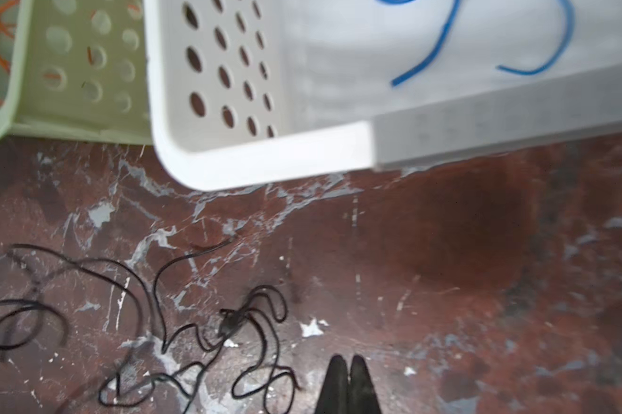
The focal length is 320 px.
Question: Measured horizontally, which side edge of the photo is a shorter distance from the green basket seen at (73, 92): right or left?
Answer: Left.

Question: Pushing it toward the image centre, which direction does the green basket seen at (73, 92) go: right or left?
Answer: Right.

